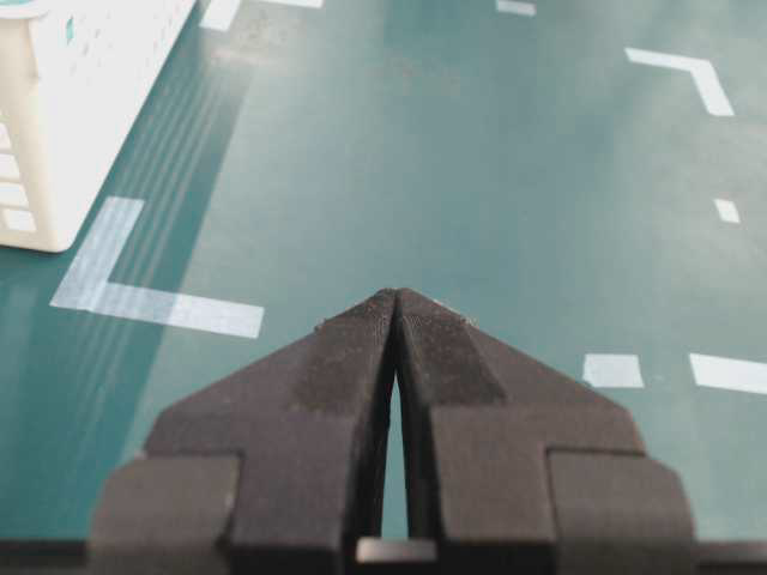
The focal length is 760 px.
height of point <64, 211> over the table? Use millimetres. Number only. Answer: 23
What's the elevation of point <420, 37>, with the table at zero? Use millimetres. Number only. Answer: 0
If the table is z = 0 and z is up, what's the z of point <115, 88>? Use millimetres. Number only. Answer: 36
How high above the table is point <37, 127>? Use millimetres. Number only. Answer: 69
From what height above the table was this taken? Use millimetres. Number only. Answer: 254
